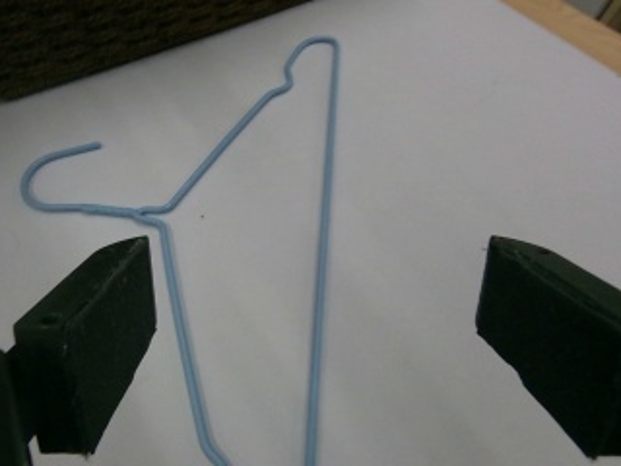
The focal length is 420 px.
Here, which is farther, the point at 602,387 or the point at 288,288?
the point at 288,288

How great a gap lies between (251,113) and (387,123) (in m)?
0.101

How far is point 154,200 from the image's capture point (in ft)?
0.861

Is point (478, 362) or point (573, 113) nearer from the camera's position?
point (478, 362)

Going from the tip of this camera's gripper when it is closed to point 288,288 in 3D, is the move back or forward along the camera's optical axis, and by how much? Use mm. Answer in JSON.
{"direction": "forward", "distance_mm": 127}

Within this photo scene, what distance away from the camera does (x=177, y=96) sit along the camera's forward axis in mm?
314

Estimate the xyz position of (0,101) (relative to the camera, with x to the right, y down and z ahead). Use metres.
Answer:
(-0.230, -0.098, 0.295)

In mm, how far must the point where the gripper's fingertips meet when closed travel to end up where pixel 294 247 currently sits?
141

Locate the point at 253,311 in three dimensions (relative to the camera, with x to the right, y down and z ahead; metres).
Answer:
(-0.032, 0.043, 0.230)

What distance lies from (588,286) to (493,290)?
2.0 centimetres

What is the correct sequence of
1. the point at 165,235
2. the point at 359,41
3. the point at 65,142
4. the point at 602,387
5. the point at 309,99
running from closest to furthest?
the point at 602,387 < the point at 165,235 < the point at 65,142 < the point at 309,99 < the point at 359,41

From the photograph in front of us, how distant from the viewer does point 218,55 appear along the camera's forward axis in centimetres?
34.4

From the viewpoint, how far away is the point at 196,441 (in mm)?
193

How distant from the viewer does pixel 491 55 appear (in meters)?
0.369

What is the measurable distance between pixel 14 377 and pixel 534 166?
32.3 cm

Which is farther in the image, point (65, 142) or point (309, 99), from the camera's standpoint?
point (309, 99)

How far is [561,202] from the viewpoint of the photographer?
289 mm

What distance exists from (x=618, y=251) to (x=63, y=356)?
1.012ft

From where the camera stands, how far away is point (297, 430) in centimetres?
20.0

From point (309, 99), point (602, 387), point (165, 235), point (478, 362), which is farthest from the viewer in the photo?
point (309, 99)

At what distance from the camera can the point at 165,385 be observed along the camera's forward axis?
205 millimetres

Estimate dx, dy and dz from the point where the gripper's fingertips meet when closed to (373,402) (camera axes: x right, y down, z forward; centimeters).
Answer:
(3.1, 7.7, 9.8)

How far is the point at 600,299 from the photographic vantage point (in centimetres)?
7.3

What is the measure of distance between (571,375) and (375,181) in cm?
21.7

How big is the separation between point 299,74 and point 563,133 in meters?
0.203

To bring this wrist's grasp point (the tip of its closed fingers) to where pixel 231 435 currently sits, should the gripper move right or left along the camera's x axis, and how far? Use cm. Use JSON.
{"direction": "left", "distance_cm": 3.7}

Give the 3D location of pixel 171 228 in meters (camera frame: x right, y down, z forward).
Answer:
(-0.085, -0.003, 0.253)
